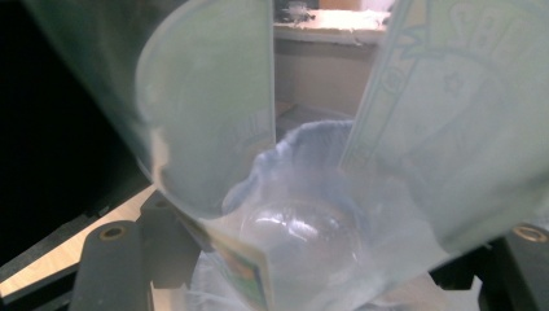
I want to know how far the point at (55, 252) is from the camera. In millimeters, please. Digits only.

523

